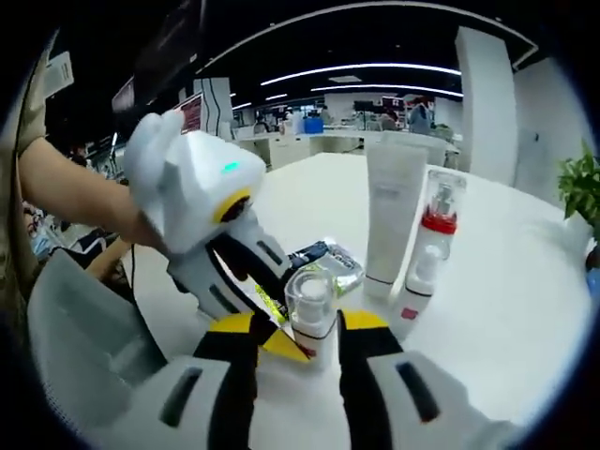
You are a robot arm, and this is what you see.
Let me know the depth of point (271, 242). About 16.9 cm
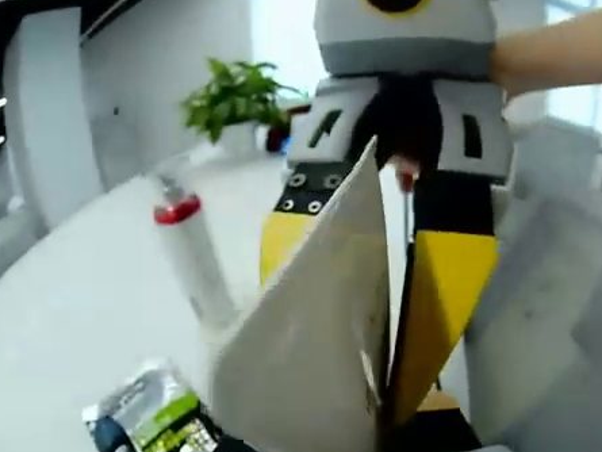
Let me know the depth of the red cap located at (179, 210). About 22.1 cm
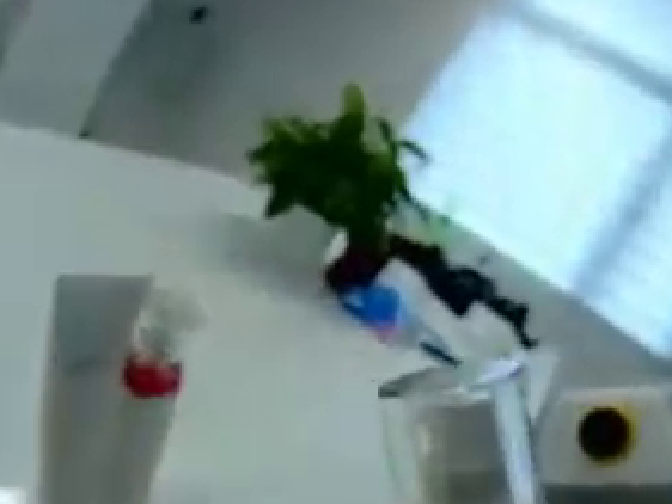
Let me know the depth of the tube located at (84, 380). About 23.6 cm
